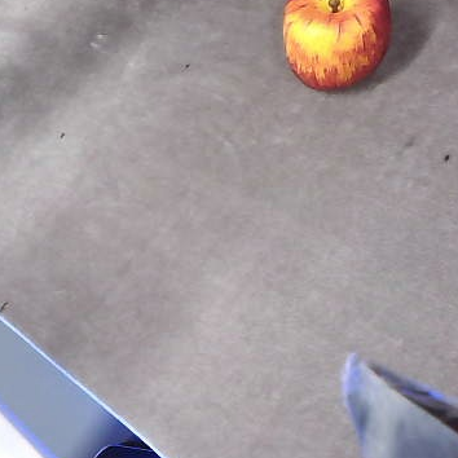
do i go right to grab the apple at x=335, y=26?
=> yes
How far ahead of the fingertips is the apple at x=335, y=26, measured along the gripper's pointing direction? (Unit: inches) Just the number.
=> 10.9
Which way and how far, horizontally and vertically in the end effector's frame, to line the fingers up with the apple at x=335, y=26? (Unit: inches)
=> 4.6 to the right and 3.0 up
